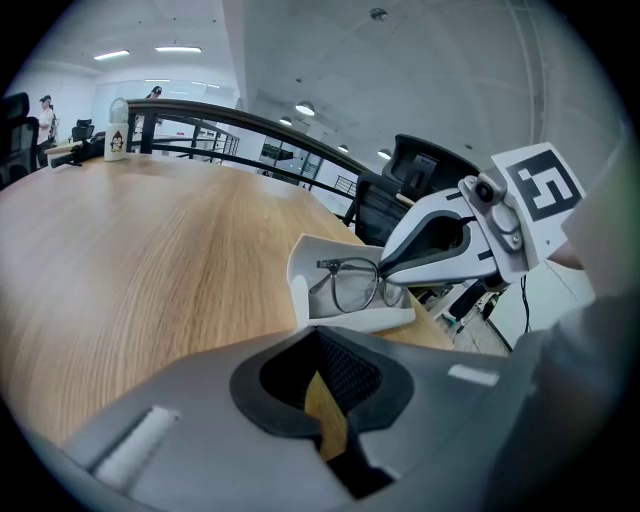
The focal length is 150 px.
- pixel (180, 218) range from camera: 0.169 m
- foreground pick, pixel (400, 189) vs pixel (285, 267): pixel (285, 267)
- sensor-to-pixel (233, 212) distance: 0.241 m
